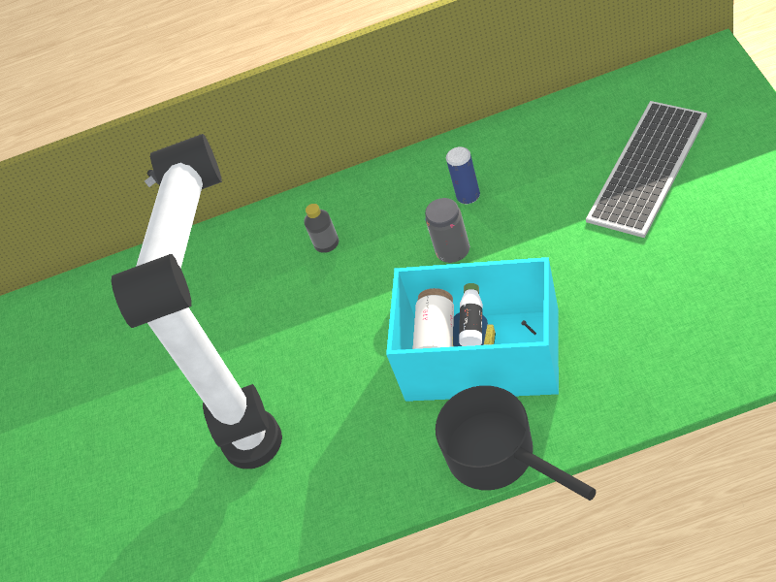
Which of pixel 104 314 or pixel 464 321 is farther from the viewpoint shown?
pixel 104 314

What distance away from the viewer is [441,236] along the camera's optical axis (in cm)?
241.9

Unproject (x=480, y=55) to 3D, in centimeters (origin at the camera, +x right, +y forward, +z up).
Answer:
(20.3, 258.1, 51.5)

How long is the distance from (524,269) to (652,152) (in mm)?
484

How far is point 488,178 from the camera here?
8.569 ft

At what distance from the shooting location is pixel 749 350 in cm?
221.5

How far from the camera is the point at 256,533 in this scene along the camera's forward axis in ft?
7.273

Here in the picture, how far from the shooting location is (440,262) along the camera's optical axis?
2503mm

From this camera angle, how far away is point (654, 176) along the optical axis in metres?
2.491

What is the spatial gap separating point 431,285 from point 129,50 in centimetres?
239.6

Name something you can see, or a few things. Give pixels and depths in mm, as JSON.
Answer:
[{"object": "jar", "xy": [434, 319], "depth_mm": 2248}, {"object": "pot", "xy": [492, 438], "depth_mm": 2220}]

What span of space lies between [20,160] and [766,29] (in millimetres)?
2349

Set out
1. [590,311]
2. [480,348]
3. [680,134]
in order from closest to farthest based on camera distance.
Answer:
[480,348]
[590,311]
[680,134]

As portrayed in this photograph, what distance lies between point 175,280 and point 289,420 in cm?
58.6

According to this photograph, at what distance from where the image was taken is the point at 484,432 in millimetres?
2233

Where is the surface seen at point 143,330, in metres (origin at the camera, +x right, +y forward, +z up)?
(-0.535, 2.575, -0.086)

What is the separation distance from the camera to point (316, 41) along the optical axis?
4.105m

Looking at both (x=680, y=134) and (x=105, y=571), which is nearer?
(x=105, y=571)
